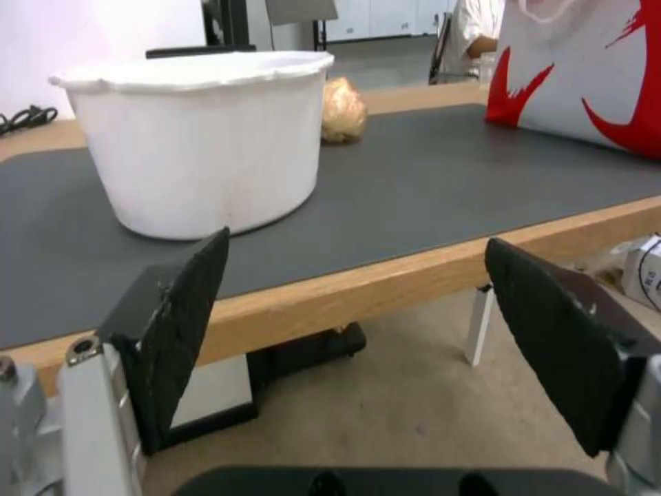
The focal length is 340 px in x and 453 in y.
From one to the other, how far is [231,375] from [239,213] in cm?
87.4

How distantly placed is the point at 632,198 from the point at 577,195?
0.048 m

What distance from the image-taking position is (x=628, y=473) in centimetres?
7.1

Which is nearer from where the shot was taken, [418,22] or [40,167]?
[40,167]

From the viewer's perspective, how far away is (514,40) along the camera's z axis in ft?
1.516

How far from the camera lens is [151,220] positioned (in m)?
0.262

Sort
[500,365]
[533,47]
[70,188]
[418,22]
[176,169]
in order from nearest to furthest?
[176,169] → [70,188] → [533,47] → [500,365] → [418,22]

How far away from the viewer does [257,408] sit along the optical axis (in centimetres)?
111.6

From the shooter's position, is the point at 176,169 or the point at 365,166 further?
the point at 365,166

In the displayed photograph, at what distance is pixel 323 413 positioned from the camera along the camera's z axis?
3.622ft

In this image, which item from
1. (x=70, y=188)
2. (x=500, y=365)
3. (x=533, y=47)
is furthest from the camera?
(x=500, y=365)

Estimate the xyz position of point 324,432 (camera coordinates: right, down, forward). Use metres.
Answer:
(-0.011, 0.433, 1.058)

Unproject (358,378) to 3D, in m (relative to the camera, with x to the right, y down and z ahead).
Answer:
(0.109, 0.349, 1.209)

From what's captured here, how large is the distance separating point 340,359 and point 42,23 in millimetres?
1084

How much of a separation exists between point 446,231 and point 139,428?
0.248m

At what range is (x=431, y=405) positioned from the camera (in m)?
1.110

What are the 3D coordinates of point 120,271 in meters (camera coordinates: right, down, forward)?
(-0.152, 0.012, 0.244)

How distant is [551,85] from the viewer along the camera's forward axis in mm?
430

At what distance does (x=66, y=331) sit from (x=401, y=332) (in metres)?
1.282

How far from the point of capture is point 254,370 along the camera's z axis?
1158 millimetres

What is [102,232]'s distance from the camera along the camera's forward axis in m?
0.291

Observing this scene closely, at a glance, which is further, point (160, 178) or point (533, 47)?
point (533, 47)

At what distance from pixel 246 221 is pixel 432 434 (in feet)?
3.161
